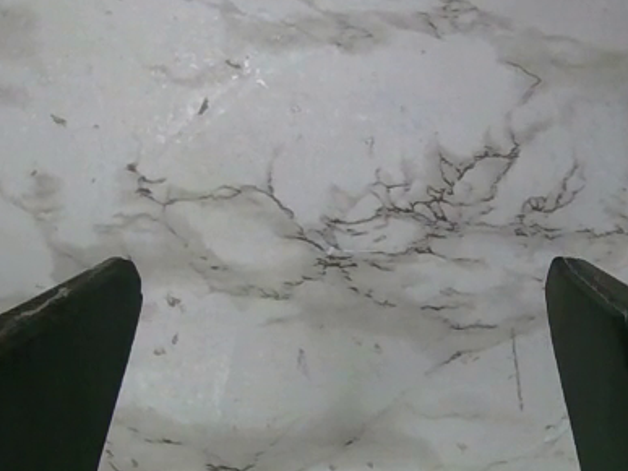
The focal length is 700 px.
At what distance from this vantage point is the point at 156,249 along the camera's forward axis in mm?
276

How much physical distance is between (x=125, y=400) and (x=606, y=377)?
0.697 ft

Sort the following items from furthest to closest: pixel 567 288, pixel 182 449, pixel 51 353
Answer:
1. pixel 182 449
2. pixel 567 288
3. pixel 51 353

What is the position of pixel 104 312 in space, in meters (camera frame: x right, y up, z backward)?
(-0.038, -0.014, -0.134)

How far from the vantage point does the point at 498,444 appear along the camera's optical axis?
27.4cm

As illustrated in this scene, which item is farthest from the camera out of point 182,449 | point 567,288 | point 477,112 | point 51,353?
point 182,449

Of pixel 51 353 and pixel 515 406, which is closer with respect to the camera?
pixel 51 353

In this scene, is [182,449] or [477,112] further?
[182,449]

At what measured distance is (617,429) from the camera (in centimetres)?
10.9

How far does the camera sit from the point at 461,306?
0.27 meters

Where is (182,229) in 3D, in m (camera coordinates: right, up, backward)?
(-0.049, 0.003, -0.275)

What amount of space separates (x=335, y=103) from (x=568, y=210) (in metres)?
0.10

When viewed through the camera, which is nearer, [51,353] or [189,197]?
[51,353]

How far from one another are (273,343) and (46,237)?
9.6cm

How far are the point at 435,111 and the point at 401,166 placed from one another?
0.03 meters

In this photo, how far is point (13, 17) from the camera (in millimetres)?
272

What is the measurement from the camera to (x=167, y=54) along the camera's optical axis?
268 millimetres

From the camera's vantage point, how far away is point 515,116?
0.26 m

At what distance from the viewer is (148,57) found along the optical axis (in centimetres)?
26.9

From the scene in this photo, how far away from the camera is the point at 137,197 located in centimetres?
27.5

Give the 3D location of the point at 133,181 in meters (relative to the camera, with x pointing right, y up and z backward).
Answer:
(-0.068, 0.021, -0.274)

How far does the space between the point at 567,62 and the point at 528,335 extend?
0.347 ft

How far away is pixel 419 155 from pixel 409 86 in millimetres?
26
